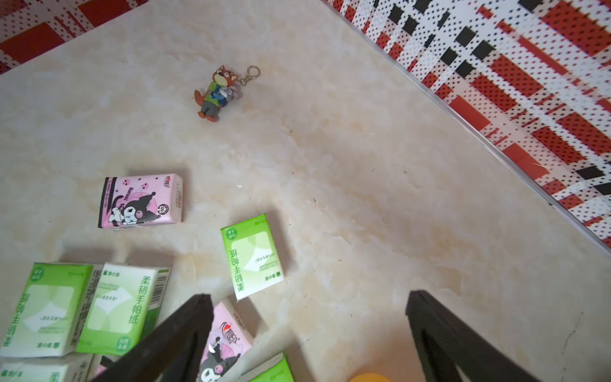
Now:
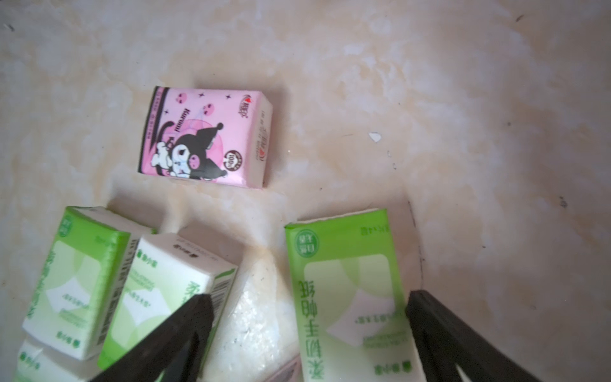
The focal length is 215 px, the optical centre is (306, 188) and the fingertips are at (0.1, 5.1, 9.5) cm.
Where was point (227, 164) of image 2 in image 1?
[160, 211]
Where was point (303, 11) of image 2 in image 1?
[194, 128]
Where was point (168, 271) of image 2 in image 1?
[128, 275]
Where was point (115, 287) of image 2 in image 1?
[83, 303]
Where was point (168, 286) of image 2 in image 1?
[129, 283]
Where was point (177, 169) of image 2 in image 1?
[127, 220]
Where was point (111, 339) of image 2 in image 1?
[88, 329]
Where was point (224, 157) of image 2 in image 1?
[158, 208]
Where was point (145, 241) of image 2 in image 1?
[108, 264]
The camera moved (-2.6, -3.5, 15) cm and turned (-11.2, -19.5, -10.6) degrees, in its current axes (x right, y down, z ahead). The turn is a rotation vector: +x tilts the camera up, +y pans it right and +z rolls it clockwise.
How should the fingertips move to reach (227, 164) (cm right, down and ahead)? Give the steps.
Same point in image 1: (160, 211)
Lens distortion: small
Corrected for the turn = (160, 211) rotated by (11.2, 19.5, 10.6) degrees = (251, 151)
Disparity in x = 251 - 227 = 24 px
Pixels from centre = 251 - 306 = -55 px
Depth = (focal length * move right - pixels from centre * move ahead) / disparity = (215 * (-2.6) - (-55) * 15) / 24 = (-559 - (-825)) / 24 = 266 / 24 = 11.1 cm
Right of the camera = (x - centre x) * depth / focal length = (227 - 306) * 11.1 / 215 = -4.1 cm
Down from the camera = (y - centre y) * depth / focal length = (164 - 188) * 11.1 / 215 = -1.2 cm
From the fingertips = (right, down, depth) - fingertips = (-4.1, -1.2, 11.1) - (0.1, 5.1, 9.5) = (-4.2, -6.3, 1.6) cm
Would the fingertips close on that exact spot? no
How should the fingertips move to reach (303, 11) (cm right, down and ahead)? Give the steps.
Same point in image 1: (194, 128)
Lens distortion: small
Corrected for the turn = (194, 128) rotated by (11.2, 19.5, 10.6) degrees = (286, 75)
Disparity in y = 75 - 11 = 64 px
Pixels from centre = 75 - 188 = -113 px
Depth = (focal length * move down - pixels from centre * move ahead) / disparity = (215 * (-3.5) - (-113) * 15) / 64 = (-752.5 - (-1695)) / 64 = 942.5 / 64 = 14.7 cm
Right of the camera ~ -0.2 cm
Down from the camera ~ -11.3 cm
From the fingertips = (right, down, depth) - fingertips = (-0.2, -11.3, 14.7) - (0.1, 5.1, 9.5) = (-0.3, -16.4, 5.2) cm
Would the fingertips close on that exact spot? no
